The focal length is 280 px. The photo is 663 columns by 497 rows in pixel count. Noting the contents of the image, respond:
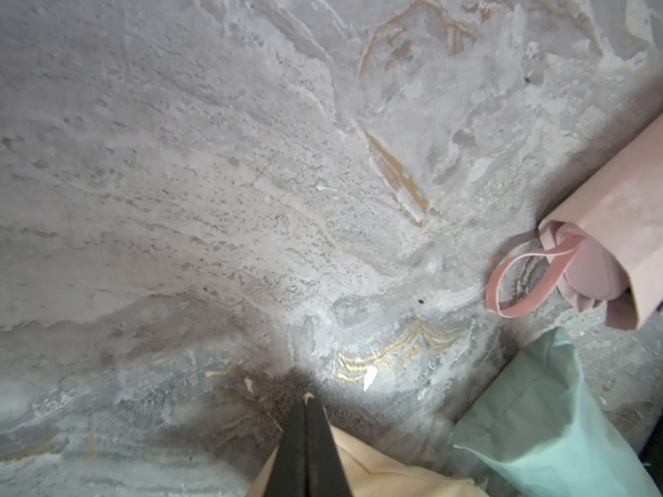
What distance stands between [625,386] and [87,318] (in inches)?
14.37

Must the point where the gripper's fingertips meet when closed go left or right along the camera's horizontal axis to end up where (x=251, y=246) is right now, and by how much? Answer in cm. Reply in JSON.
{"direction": "left", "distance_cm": 2.5}

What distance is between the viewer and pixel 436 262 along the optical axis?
0.152 metres

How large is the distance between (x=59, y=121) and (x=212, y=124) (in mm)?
48

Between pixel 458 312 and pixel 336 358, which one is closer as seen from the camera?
pixel 336 358

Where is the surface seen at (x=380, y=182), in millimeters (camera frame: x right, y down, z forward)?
(22, -29, 132)

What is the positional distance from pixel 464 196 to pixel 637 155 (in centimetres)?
10.6

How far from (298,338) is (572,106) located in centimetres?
19.6

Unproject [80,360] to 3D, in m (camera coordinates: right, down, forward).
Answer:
(-0.093, 0.039, 0.094)

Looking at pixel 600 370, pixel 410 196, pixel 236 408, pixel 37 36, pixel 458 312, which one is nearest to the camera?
pixel 37 36

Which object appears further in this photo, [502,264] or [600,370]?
[600,370]

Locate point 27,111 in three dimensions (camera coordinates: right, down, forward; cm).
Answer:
(-9.6, -4.1, 8.0)

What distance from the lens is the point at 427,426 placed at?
16.7 cm

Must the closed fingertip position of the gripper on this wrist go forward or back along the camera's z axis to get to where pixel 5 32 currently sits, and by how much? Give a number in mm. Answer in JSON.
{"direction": "back", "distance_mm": 17}

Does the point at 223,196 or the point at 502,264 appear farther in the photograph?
the point at 502,264

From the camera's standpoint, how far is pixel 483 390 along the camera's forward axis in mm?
181

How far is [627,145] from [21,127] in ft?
1.018

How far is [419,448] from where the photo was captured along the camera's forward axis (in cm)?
16.6

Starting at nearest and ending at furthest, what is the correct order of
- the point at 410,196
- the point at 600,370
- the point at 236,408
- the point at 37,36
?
the point at 37,36
the point at 236,408
the point at 410,196
the point at 600,370

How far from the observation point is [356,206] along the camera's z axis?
0.425ft

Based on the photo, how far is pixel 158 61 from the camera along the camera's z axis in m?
0.093

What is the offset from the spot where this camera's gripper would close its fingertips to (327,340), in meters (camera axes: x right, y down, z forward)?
(0.006, -0.011, 0.039)

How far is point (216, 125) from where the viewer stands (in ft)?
0.336

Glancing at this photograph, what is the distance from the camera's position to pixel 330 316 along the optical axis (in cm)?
13.2

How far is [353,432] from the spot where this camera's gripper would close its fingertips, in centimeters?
6.8

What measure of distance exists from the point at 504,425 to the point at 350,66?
0.607ft

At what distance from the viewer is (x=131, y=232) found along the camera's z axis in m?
0.096
